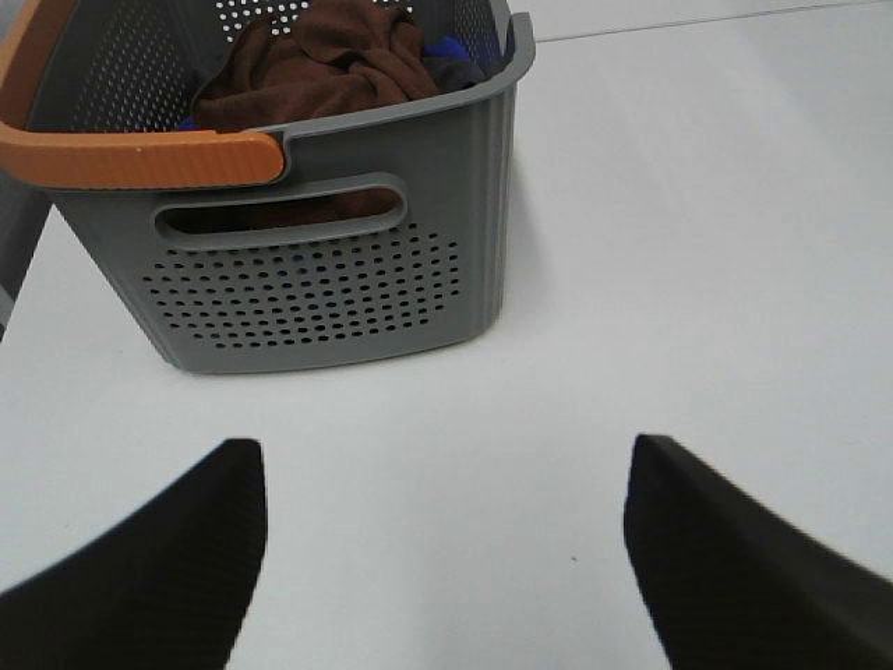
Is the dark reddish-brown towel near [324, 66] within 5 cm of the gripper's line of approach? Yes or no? no
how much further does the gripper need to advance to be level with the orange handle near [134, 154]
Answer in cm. about 20.2 cm
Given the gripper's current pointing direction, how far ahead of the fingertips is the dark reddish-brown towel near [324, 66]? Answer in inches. about 16.6 in
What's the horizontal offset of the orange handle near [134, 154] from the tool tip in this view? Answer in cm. 13.0 cm left
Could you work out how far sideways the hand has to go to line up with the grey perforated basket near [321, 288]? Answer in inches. 2.5 in left
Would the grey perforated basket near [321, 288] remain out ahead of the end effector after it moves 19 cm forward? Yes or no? yes
